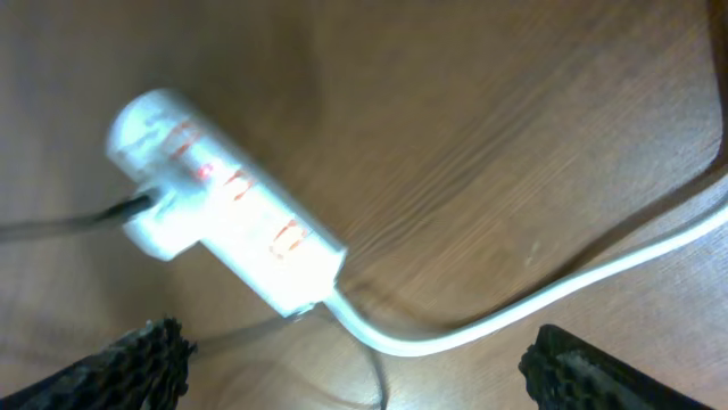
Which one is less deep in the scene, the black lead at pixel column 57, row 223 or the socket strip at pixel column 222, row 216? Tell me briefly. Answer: Going with the socket strip.
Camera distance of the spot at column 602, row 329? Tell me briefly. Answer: The spot at column 602, row 329 sits about 24.1 centimetres away.
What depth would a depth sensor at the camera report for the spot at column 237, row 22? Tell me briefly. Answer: 25.2 centimetres, roughly.
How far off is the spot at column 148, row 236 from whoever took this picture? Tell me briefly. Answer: Close to 26.5 centimetres.
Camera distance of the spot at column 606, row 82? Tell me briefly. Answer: Around 19.5 centimetres.
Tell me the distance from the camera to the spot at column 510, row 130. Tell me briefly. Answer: It's 21.8 centimetres away.
